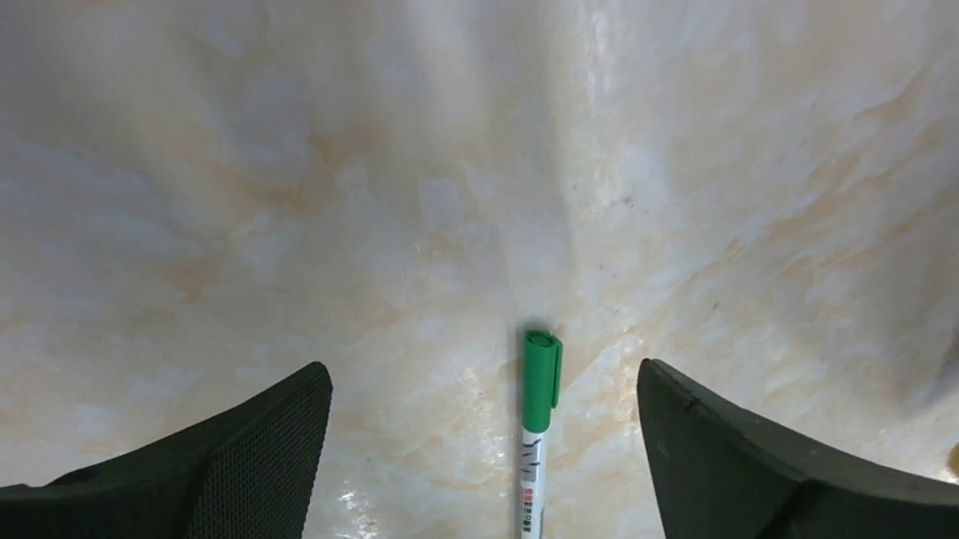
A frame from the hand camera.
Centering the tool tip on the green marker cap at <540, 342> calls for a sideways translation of 2 centimetres right.
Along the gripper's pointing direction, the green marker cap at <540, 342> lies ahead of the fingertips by 3 centimetres.
